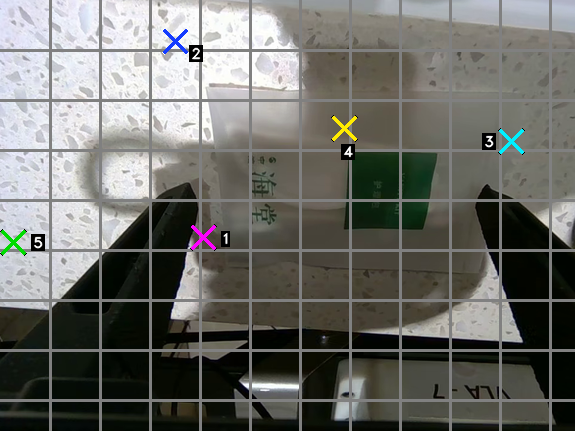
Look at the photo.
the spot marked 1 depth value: 154 millimeters
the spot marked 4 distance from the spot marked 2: 57 millimeters
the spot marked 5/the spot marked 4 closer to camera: The spot marked 4
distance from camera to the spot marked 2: 119 millimeters
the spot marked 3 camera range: 125 millimeters
